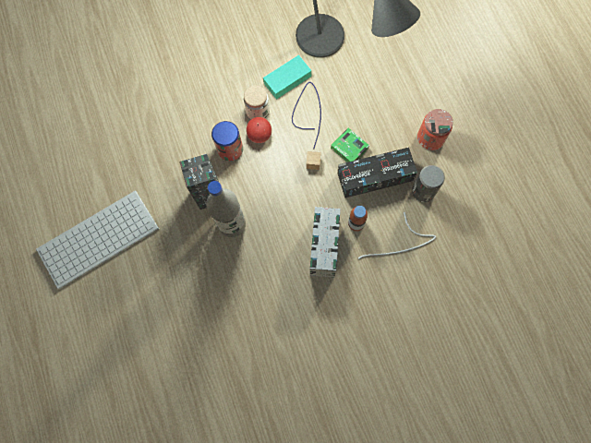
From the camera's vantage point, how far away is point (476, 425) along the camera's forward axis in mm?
1406

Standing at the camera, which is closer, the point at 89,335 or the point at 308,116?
the point at 89,335

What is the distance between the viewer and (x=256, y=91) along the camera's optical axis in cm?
156.8

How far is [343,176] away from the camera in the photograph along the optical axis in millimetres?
1526

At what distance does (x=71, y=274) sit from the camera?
4.983 feet

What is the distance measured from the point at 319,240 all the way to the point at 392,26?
21.46 inches

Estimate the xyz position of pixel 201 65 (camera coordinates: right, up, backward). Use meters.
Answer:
(-0.278, 0.463, -1.703)

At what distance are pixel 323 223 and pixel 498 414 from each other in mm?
652

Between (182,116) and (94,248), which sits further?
(182,116)

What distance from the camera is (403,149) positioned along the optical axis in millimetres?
1544

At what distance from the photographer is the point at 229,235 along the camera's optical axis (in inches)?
60.59

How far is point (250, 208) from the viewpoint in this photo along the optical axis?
1.577 metres

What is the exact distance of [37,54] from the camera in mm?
1724

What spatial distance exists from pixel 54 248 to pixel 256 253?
534 mm

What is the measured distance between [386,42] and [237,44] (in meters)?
0.450

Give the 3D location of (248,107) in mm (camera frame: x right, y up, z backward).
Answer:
(-128, 315, -1576)

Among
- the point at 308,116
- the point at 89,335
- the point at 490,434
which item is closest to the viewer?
the point at 490,434
